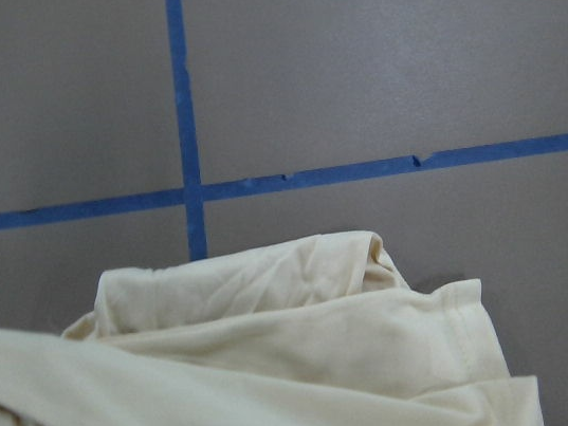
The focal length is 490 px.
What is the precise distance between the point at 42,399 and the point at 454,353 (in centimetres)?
20.8

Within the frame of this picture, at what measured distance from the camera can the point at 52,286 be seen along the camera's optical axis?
0.888 ft

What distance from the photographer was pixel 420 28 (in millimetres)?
298

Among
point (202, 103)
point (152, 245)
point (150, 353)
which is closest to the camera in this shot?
point (150, 353)

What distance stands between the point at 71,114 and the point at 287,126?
13.1 cm

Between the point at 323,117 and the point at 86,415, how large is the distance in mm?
203

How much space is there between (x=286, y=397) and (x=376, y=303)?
66mm

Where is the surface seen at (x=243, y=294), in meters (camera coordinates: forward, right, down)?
(0.247, -0.020, 0.041)

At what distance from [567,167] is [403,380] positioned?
5.89 inches

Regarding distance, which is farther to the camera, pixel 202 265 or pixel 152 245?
pixel 152 245

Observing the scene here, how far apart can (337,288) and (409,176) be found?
0.077 meters

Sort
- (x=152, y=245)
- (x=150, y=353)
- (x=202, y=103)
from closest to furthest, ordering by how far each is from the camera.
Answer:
(x=150, y=353), (x=152, y=245), (x=202, y=103)

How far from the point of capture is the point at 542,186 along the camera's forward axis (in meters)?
0.266

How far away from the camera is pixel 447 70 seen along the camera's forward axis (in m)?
0.288

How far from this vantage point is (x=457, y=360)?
0.232 m

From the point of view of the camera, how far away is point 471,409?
22.4 cm

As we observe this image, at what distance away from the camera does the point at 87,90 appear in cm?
30.4

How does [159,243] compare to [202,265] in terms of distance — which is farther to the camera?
[159,243]

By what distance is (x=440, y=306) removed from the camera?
0.241 metres

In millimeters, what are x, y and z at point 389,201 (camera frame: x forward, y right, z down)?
(270, 59, -6)

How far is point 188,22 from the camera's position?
310 millimetres

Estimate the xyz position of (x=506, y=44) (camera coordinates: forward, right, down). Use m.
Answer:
(0.290, 0.133, -0.101)
